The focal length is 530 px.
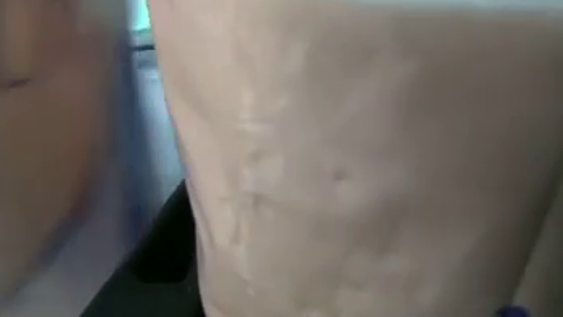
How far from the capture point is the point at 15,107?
10.5 centimetres

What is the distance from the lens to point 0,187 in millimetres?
107

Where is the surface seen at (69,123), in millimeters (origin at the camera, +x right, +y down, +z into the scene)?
(-44, -8, 120)

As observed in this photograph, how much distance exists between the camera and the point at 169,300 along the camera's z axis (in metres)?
0.08

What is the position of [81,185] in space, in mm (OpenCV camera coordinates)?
(-44, 6, 128)

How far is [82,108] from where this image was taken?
0.12 metres

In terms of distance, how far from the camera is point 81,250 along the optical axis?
133 mm

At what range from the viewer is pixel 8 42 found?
0.10 meters

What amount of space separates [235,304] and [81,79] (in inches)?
2.76

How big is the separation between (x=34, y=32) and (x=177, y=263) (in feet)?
0.17

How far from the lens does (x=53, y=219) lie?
12.1 centimetres

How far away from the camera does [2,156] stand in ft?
0.35

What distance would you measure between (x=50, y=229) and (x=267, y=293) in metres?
0.07

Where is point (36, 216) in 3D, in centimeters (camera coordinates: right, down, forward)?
(-4.9, 1.2, 11.7)

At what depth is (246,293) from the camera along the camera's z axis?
0.236 feet
